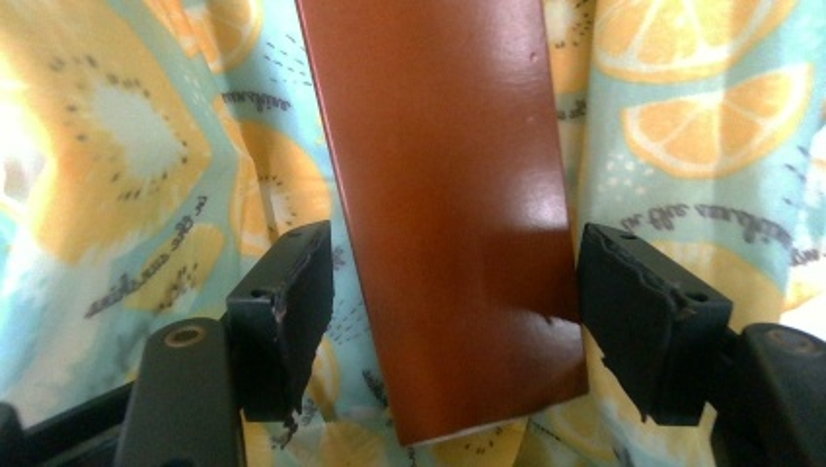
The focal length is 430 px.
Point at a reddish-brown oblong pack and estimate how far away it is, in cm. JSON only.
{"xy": [443, 166], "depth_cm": 7.7}
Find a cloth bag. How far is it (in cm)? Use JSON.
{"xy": [117, 146], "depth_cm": 6.1}
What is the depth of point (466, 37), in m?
0.074
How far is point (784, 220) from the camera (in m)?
0.081
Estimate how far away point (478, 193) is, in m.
0.079
